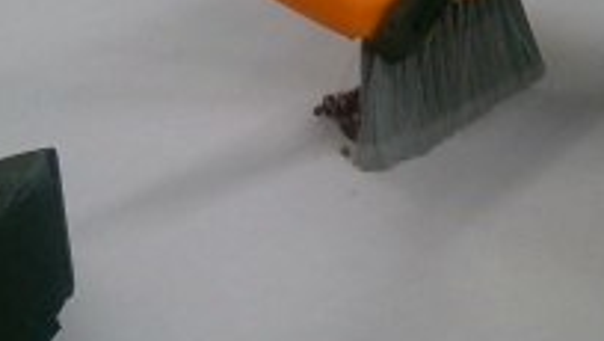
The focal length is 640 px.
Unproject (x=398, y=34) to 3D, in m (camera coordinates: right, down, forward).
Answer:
(0.041, -0.057, 0.268)

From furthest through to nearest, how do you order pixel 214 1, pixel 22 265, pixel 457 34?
pixel 214 1
pixel 457 34
pixel 22 265

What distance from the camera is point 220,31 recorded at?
36.4cm

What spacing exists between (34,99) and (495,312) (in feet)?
0.711

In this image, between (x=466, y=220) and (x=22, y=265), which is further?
(x=466, y=220)

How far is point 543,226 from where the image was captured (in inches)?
10.64

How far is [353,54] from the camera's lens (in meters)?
0.362

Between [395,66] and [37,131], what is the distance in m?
0.157

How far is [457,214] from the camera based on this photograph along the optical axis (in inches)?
10.57

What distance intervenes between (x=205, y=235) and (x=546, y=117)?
0.659ft

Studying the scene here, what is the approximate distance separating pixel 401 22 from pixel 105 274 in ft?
0.497

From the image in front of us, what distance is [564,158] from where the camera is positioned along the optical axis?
0.311 metres

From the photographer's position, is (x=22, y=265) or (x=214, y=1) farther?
(x=214, y=1)

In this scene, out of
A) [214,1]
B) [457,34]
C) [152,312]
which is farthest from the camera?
[214,1]

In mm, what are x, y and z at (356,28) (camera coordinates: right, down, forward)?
(23, -60, 271)

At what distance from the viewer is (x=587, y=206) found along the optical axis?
0.936 feet

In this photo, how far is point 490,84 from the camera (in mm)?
332

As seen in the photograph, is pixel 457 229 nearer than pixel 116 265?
No

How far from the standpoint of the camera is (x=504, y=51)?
0.335m

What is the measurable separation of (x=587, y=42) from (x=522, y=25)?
0.356 ft

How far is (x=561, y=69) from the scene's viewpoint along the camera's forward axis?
15.17 inches

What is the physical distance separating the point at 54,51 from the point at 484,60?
217 mm

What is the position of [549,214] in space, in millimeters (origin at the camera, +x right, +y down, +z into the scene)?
(108, 19, 277)
